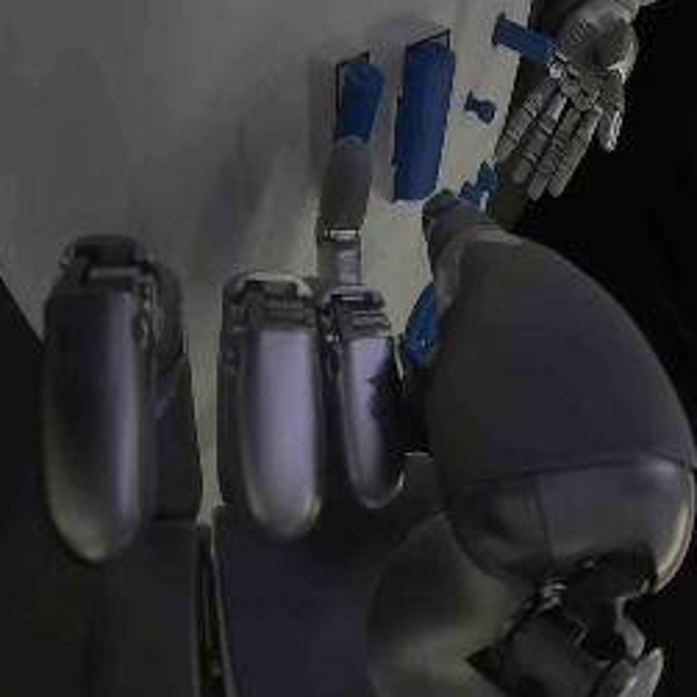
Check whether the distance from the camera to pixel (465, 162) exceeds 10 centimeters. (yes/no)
Yes
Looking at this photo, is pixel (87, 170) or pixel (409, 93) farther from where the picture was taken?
Pixel (409, 93).
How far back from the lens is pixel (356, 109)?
Around 12.5 centimeters.
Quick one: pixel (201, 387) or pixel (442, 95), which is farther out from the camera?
Pixel (201, 387) is further.
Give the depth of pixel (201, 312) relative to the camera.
15.3 centimeters.
